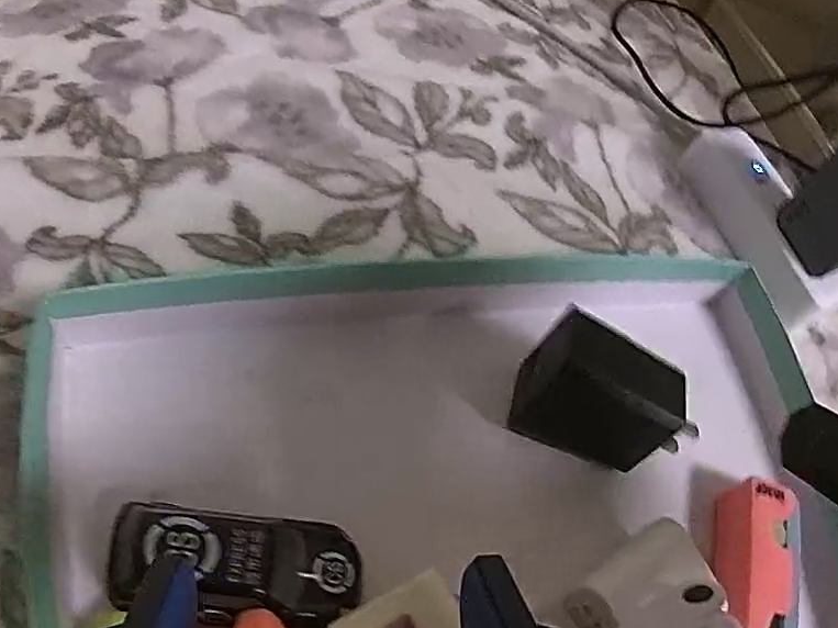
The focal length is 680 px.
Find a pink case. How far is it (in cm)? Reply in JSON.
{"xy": [761, 558], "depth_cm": 19.9}
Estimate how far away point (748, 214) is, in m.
0.28
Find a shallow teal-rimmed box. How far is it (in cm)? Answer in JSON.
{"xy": [31, 437], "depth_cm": 17.4}
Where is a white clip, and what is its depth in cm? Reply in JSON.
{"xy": [657, 613], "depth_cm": 16.9}
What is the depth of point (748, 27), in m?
0.42
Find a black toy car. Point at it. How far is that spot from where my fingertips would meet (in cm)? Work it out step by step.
Where the fingertips would meet: pixel (322, 574), depth ≈ 13.1 cm
Black toy car: pixel (234, 558), depth ≈ 16.8 cm
Forward = object depth − fingertip depth = 16.8 − 13.1 = 3.7 cm
Right of the fingertips ≈ -2.2 cm
Down from the fingertips ≈ 0.6 cm
Distance = √(forward² + right² + down²) = √(3.7² + (-2.2)² + 0.6²) = 4.3 cm
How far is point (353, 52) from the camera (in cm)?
30.6
